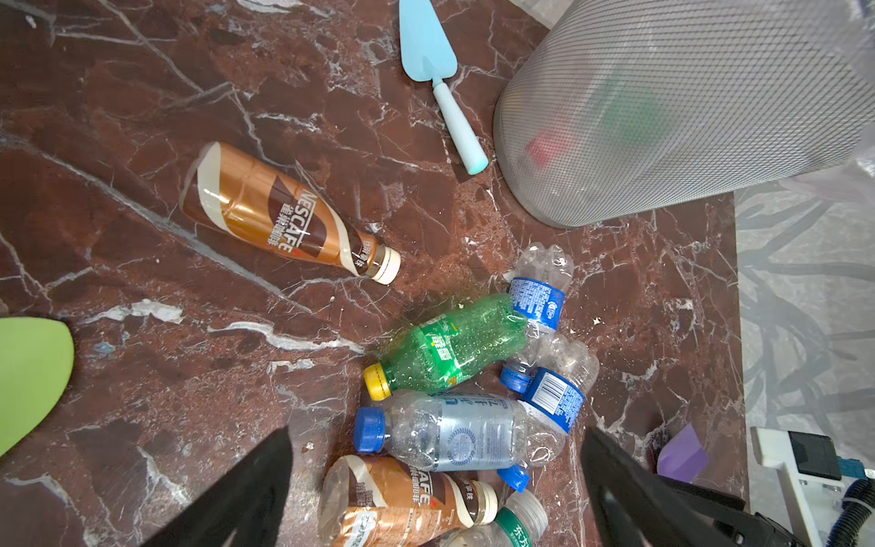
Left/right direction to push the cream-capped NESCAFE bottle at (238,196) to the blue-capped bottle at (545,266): right.
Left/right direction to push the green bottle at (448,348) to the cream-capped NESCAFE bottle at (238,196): left.
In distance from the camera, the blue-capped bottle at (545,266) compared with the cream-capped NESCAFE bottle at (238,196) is farther.
